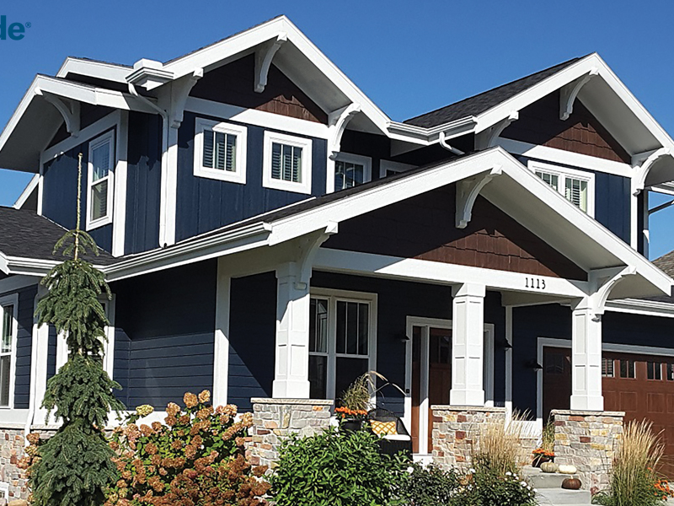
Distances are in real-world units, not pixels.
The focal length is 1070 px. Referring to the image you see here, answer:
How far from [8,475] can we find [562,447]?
288 inches

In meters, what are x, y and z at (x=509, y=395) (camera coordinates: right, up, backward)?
(2.61, -2.16, -16.30)

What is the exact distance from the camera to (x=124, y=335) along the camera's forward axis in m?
14.3

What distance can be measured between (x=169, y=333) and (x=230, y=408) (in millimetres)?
2511

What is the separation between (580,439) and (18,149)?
9.99m

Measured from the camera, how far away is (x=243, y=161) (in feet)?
48.1

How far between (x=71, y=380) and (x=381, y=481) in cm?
326

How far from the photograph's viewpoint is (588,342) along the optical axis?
14.3 meters

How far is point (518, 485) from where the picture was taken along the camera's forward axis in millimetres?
11748

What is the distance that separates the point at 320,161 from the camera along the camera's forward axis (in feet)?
50.8

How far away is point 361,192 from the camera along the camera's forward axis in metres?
11.5

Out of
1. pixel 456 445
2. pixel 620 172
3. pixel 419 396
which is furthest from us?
pixel 620 172

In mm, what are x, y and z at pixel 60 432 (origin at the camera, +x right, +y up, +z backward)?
(-2796, -1809, -10737)

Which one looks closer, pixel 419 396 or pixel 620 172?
pixel 419 396

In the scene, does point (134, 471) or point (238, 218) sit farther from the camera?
point (238, 218)

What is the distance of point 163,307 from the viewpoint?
13.9 m

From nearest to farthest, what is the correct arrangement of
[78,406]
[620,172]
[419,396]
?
[78,406] < [419,396] < [620,172]

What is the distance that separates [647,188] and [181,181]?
30.4ft

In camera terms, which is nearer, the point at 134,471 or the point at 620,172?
the point at 134,471

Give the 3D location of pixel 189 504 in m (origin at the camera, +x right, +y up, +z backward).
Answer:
(-1.48, -2.51, -10.65)

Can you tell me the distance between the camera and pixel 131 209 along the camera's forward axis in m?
14.5

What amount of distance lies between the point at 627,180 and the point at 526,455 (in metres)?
6.37

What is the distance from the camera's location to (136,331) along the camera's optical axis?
46.7 ft
